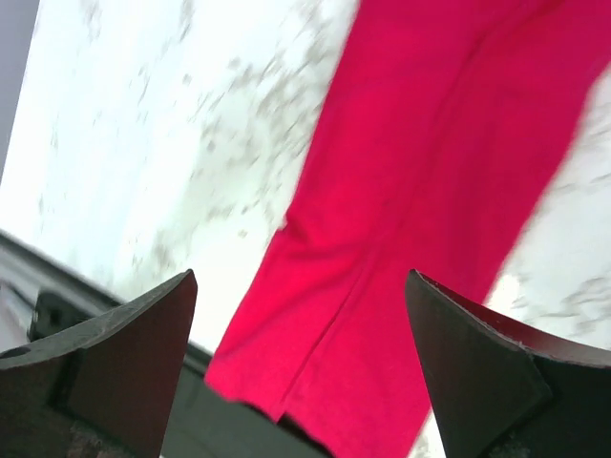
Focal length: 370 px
> What's the approach distance from the fingertips to the crimson cloth at (449,119)?
Roughly 18.9 centimetres ahead of the tips.
> Quick one: lateral offset from the jaws to the crimson cloth at (449,119)?
Approximately 12.4 centimetres to the right.
